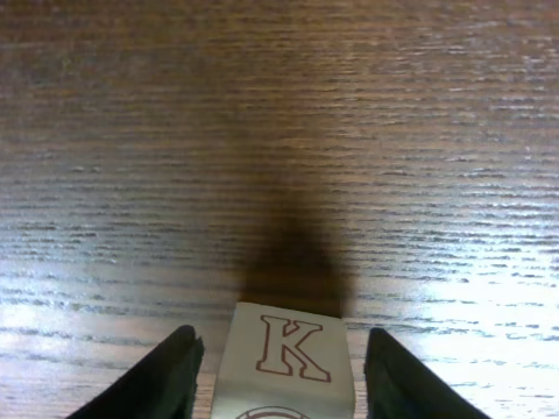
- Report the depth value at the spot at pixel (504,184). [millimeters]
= 89
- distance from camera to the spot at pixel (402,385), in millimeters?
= 67
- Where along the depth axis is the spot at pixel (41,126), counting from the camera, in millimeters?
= 91
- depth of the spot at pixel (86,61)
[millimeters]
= 85
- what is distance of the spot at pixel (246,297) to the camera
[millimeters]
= 105
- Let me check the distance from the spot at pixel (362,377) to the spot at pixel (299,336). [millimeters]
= 34
